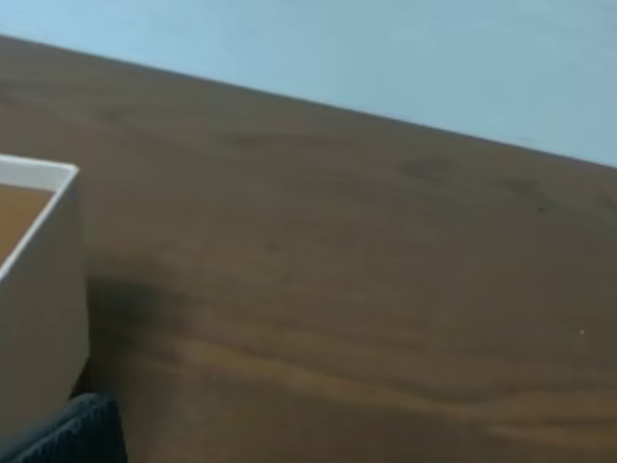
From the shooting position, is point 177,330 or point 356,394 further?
point 177,330

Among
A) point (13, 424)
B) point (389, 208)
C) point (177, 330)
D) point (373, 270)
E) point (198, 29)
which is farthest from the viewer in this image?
point (198, 29)

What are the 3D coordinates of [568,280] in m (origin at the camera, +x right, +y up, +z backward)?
(0.175, -0.034, -0.429)

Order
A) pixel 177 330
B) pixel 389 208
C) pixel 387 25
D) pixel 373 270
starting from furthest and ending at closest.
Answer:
pixel 387 25
pixel 389 208
pixel 373 270
pixel 177 330

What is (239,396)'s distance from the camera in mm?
325

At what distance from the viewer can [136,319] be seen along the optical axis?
36.1cm

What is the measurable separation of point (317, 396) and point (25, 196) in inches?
6.05

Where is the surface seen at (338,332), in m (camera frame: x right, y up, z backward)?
(0.018, -0.055, -0.367)

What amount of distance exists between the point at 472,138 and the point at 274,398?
14.25 inches

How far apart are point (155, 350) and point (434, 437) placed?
142 millimetres

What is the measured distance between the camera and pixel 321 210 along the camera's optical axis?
18.40 inches

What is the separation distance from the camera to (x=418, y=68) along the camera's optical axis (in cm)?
57.6

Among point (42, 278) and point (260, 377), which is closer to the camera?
point (42, 278)

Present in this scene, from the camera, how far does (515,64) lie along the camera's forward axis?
1.824 feet

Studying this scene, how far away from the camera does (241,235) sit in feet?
1.416

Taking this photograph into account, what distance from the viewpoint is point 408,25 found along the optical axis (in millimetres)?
558

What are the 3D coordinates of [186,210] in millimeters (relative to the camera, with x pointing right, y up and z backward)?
(-75, 13, -448)

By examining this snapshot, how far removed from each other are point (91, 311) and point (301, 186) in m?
0.180

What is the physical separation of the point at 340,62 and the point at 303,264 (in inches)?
9.62

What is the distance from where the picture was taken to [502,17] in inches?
21.14

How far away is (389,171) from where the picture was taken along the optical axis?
1.726 feet

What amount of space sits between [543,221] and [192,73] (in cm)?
33.9

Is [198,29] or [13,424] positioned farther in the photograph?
[198,29]
